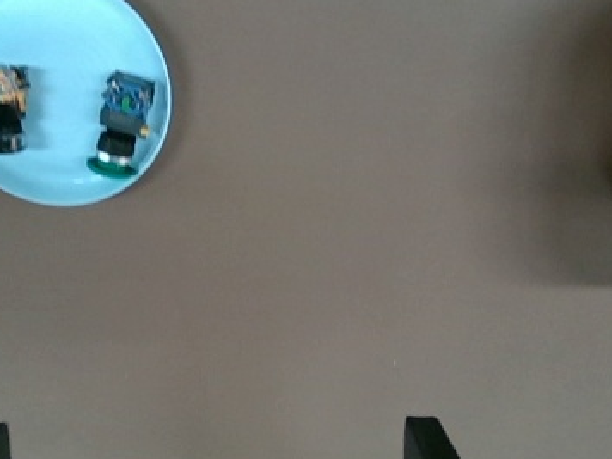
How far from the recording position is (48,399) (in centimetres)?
62.9

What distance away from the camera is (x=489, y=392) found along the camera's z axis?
2.117ft

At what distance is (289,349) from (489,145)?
0.251 meters

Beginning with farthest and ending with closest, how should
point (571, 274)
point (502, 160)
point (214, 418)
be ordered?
point (214, 418), point (571, 274), point (502, 160)

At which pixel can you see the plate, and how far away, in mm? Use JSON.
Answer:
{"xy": [52, 21], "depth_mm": 484}

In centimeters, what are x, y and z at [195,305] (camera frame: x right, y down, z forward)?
(-9.9, 6.7, 59.3)

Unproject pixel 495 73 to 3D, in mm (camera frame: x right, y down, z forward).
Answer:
(146, -122, 520)

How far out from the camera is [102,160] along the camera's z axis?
50.4 centimetres

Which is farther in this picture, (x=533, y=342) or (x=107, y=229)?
(x=533, y=342)

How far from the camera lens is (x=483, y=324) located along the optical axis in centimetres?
61.4

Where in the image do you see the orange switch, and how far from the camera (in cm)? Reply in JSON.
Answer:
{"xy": [4, 105], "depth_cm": 48.1}

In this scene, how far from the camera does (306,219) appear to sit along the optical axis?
0.564 meters

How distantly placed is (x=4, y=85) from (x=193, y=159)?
6.11 inches

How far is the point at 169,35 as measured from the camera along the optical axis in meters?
0.495

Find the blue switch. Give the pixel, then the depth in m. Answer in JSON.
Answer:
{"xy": [121, 124], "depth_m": 0.490}

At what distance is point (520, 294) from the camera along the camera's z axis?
23.75 inches

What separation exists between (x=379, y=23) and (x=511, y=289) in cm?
26.2

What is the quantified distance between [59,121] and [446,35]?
0.310 metres

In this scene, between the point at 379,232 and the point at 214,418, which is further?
the point at 214,418

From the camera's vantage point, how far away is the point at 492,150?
546mm
